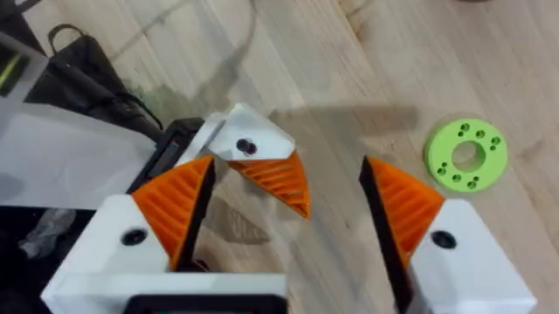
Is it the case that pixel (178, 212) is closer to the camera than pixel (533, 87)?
yes
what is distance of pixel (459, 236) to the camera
About 11.7 cm from the camera.
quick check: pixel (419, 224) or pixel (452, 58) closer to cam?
Pixel (419, 224) is in front.
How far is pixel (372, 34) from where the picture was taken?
38.1 cm or so.
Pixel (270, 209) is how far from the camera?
Somewhere near 42.0 cm.
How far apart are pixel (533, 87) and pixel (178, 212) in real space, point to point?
It comes to 42.6 cm.
